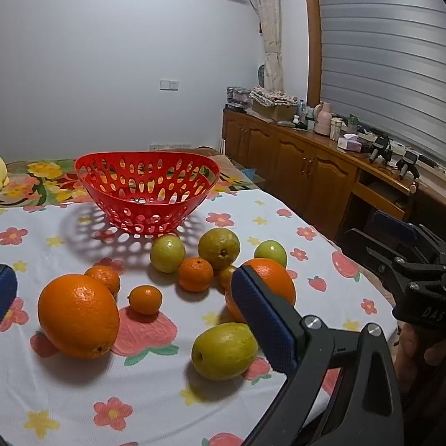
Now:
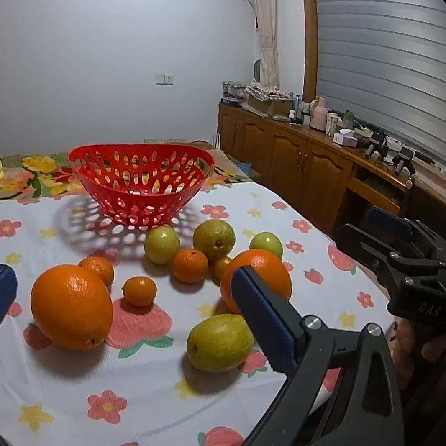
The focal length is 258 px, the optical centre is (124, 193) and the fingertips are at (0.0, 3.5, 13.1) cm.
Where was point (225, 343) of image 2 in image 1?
[229, 352]
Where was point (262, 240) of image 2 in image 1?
[267, 248]
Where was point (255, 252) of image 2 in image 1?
[260, 261]
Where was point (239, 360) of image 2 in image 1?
[243, 367]
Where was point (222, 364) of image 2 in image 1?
[227, 372]
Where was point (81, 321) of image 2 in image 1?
[88, 331]
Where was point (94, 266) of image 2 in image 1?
[101, 275]
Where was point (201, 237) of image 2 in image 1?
[207, 245]
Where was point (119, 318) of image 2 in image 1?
[125, 326]
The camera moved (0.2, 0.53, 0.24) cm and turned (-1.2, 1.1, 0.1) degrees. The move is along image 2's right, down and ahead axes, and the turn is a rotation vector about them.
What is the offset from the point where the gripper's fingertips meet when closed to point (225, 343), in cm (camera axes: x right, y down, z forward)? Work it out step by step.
In image 1: (229, 352)
Lens distortion: too large to triangulate
Estimated depth: about 17.5 cm
Right of the camera: about 8.3 cm
Down from the camera: about 12.4 cm
From the fingertips = (right, down, depth) - fingertips = (8.3, 12.4, 17.5) - (0.0, 3.5, 13.1) = (8.3, 8.9, 4.4) cm
Between the fingers? no
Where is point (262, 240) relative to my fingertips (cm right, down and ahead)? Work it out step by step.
In image 1: (267, 248)
Lens distortion: too large to triangulate
Estimated depth: about 31.2 cm
Right of the camera: about 18.8 cm
Down from the camera: about 6.5 cm
From the fingertips = (right, down, depth) - fingertips = (18.8, 6.5, 31.2) - (0.0, 3.5, 13.1) = (18.8, 3.0, 18.1) cm
Between the fingers? no
